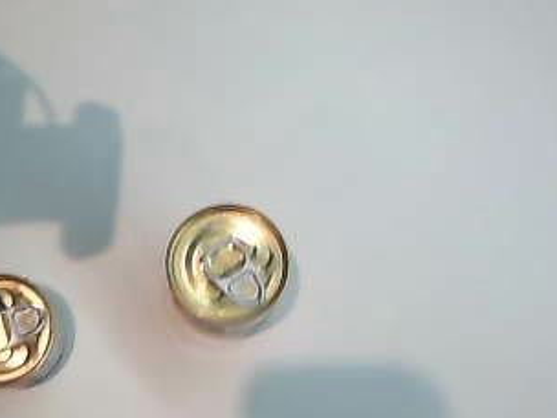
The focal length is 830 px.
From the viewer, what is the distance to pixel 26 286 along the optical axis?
0.385 meters

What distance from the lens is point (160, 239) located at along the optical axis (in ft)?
1.421

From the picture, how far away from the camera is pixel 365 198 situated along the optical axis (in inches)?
17.59

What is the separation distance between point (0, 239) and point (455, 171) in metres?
0.242

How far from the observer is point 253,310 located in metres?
0.354

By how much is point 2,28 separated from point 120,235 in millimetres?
137

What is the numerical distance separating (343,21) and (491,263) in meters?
0.152

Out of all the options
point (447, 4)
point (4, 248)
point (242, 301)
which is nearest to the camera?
point (242, 301)

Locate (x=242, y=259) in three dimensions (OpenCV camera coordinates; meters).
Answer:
(-0.015, 0.022, 0.358)

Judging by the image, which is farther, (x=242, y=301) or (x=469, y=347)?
(x=469, y=347)

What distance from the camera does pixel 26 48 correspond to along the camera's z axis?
0.451m

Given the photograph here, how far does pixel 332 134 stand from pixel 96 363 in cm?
17.4

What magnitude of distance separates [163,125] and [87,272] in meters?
0.090

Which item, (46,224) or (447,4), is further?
(447,4)

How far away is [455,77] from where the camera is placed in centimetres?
46.6

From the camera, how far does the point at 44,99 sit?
44.5 centimetres

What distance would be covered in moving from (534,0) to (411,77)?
3.20 inches

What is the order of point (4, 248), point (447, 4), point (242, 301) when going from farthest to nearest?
point (447, 4) → point (4, 248) → point (242, 301)

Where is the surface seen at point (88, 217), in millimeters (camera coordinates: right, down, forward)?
(-100, 4, 433)

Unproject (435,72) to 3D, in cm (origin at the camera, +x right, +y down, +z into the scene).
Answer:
(8.4, -7.4, 46.6)

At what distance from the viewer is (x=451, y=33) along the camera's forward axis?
0.472 metres

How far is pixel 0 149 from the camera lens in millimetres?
437

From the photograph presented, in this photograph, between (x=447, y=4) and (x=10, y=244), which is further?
(x=447, y=4)
